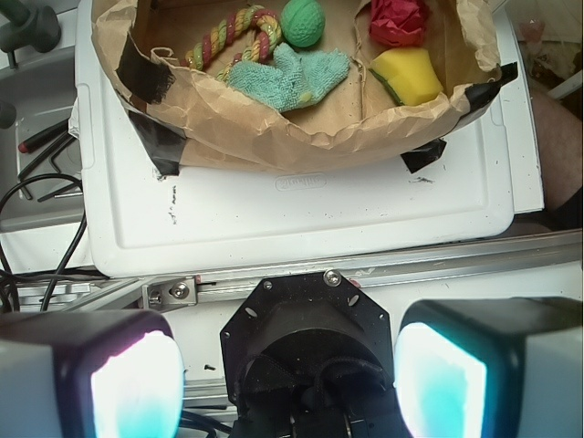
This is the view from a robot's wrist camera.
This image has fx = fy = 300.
**What's the range from the camera to the white board located at 301,209 in centimeters?**
29.9 centimeters

**For the log: distance between the spot at 348,71 and the spot at 251,228 in centimeters?**
17.9 centimeters

**What depth does the camera see the spot at 210,180 at in centimeters?**
30.2 centimeters

